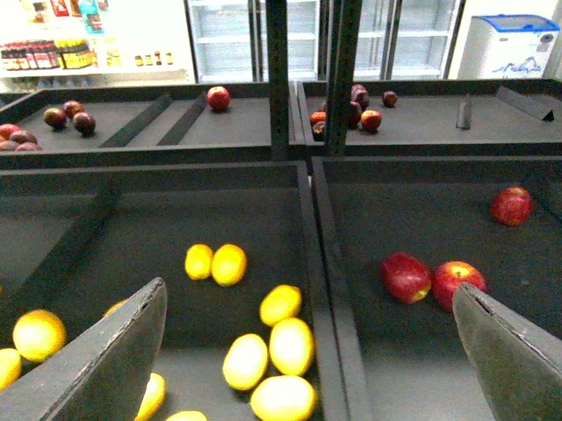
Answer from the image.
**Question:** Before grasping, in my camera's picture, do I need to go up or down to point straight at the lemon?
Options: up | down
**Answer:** down

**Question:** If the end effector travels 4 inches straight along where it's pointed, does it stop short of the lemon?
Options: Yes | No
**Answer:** Yes

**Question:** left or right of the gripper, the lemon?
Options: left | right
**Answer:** left

